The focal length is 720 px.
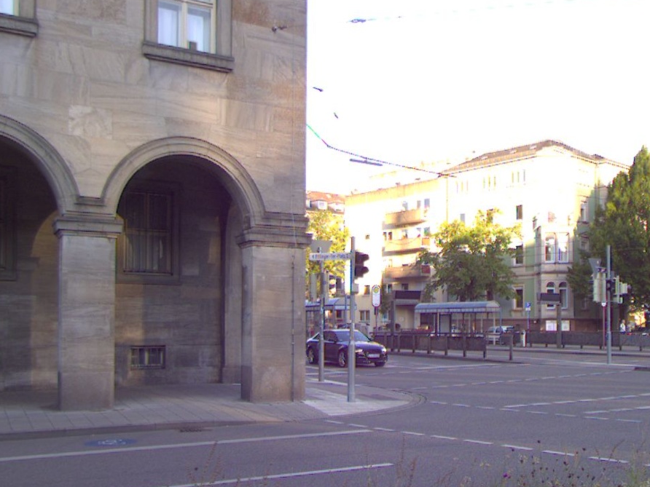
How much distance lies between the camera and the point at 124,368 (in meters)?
17.0

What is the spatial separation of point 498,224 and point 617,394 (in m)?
45.7

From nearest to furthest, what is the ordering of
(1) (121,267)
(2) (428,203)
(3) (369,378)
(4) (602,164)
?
1. (1) (121,267)
2. (3) (369,378)
3. (4) (602,164)
4. (2) (428,203)

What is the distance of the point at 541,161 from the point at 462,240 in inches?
424

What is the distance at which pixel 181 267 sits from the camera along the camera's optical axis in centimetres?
1777

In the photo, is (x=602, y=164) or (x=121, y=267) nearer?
(x=121, y=267)

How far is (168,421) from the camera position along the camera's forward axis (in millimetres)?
12097

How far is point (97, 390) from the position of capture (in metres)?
13.4

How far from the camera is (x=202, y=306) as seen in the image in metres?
17.9

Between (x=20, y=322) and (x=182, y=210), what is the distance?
14.5 feet

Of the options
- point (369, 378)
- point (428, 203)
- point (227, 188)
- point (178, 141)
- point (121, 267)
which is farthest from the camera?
point (428, 203)

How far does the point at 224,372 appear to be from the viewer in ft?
58.7

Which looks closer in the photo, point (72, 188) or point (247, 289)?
point (72, 188)

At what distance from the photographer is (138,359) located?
682 inches

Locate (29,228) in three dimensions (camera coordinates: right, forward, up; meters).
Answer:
(-6.47, 16.41, 0.27)

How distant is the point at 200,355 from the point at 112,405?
4.56 meters

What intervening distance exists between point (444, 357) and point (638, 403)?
16.2 meters

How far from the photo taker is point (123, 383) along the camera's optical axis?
16.5 metres

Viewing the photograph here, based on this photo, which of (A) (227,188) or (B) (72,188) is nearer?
(B) (72,188)

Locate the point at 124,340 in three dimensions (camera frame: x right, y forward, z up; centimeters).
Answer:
(-467, 1710, -220)

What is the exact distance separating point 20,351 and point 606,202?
165ft

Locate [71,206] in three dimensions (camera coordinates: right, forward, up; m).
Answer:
(-4.57, 13.50, 0.62)

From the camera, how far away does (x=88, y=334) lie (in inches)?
529
